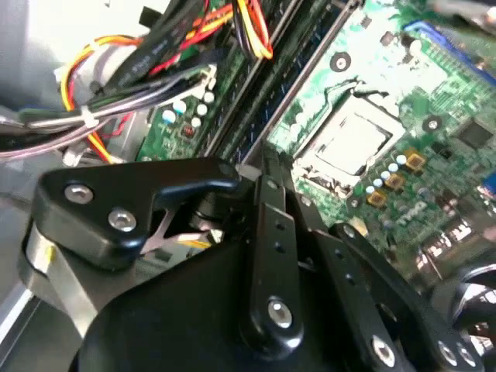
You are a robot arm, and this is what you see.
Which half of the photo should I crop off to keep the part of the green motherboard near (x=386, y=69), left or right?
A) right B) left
B)
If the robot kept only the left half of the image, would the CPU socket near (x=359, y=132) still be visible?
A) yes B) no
B)
